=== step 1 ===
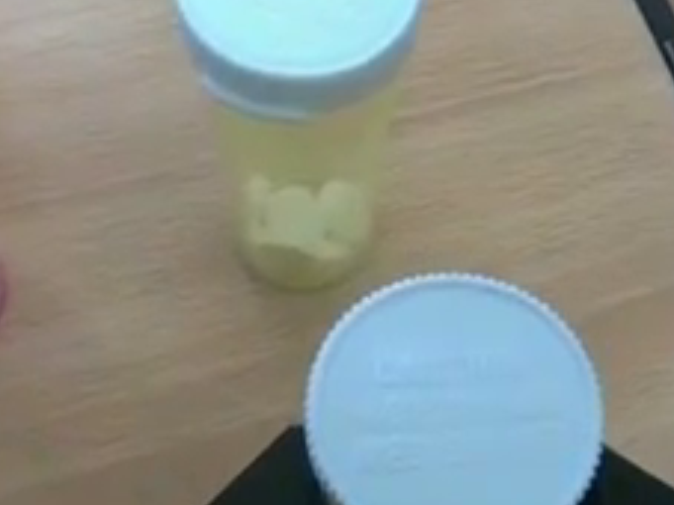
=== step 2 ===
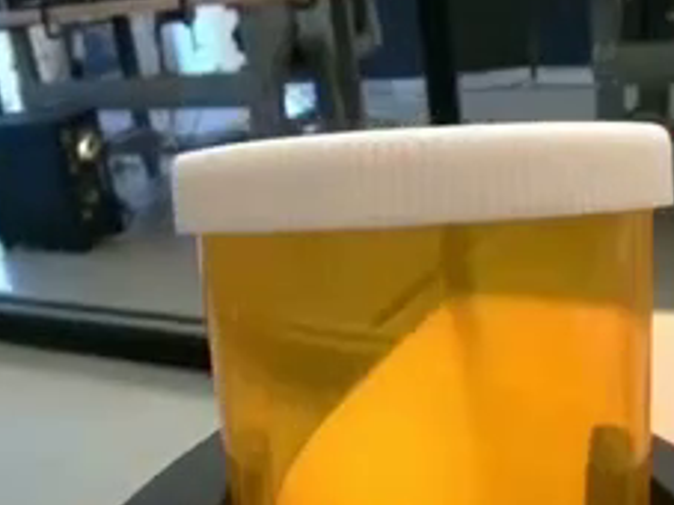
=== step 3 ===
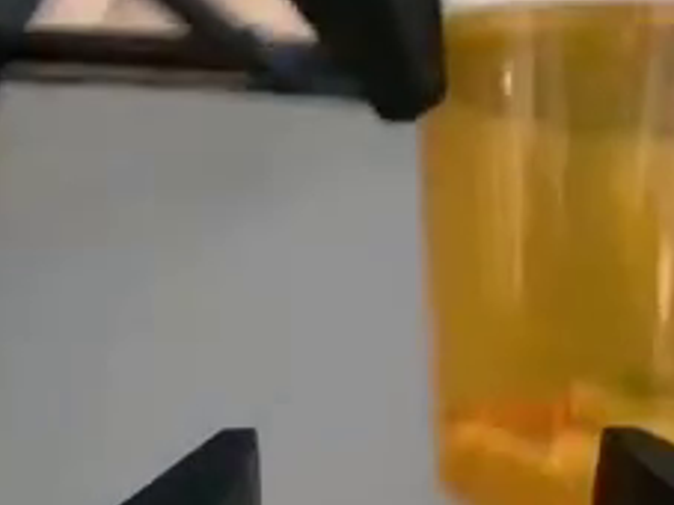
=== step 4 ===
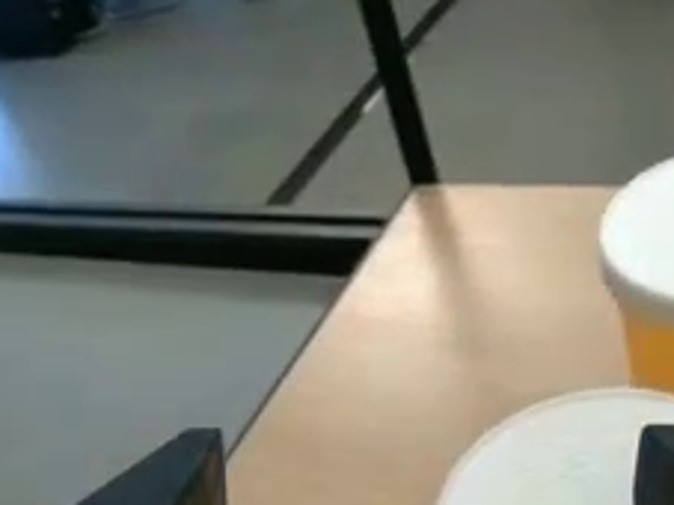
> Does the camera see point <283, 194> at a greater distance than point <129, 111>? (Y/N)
N
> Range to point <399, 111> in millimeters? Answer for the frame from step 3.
117 mm
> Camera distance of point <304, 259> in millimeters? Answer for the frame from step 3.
565 mm
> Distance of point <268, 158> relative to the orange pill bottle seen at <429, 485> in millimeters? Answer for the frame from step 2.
29 mm
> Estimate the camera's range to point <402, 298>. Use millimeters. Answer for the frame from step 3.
542 mm
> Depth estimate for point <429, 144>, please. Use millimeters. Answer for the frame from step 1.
166 mm
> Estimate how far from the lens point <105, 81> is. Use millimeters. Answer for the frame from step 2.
3332 mm
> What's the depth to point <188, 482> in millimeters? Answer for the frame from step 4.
90 mm
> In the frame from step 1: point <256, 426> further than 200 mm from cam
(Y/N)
N
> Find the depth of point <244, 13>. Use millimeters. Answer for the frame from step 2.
3182 mm
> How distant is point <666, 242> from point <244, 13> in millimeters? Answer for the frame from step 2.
1500 mm
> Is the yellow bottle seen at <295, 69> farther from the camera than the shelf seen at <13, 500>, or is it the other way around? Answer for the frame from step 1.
the shelf
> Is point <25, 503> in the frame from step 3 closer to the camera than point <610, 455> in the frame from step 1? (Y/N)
N
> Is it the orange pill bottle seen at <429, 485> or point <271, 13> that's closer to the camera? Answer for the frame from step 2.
the orange pill bottle seen at <429, 485>
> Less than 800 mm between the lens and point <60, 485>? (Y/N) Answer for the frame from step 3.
Y
